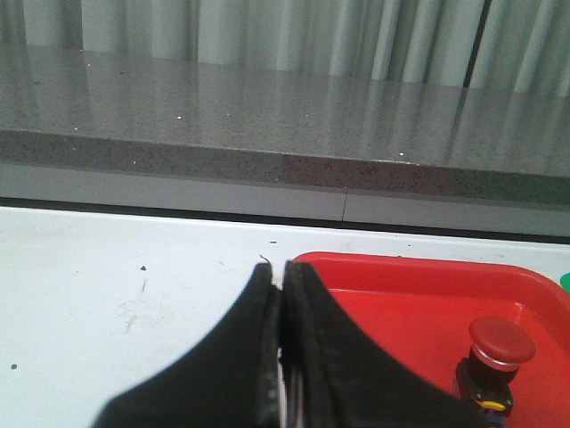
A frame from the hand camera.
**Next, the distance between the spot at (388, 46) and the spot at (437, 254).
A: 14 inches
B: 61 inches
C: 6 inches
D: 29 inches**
D

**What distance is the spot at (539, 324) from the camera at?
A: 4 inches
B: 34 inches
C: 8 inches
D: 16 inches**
D

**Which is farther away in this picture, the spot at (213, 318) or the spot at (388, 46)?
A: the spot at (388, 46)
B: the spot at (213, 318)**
A

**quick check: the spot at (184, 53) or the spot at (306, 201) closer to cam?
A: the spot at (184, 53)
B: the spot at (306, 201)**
B

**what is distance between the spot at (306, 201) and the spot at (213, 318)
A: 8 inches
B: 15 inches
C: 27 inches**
A

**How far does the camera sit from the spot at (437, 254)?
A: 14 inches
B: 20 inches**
B

